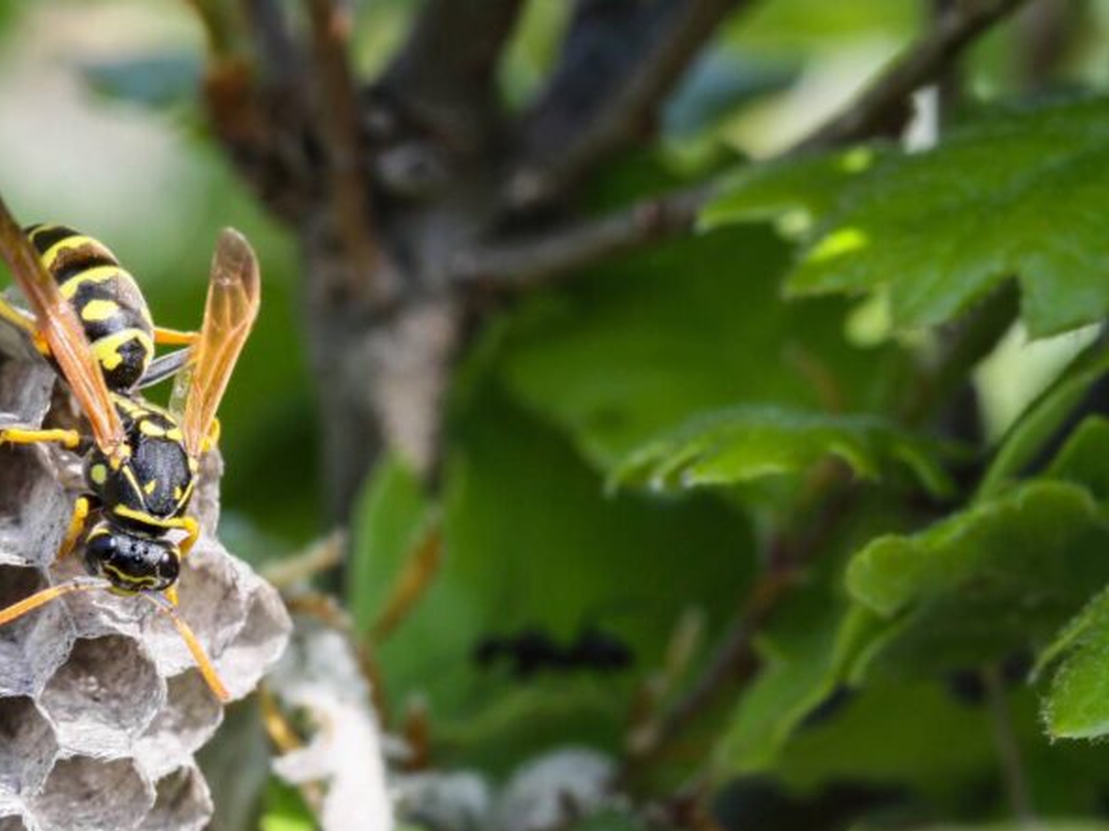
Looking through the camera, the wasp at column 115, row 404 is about 0.137 m away.
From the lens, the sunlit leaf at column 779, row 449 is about 0.138 m away.
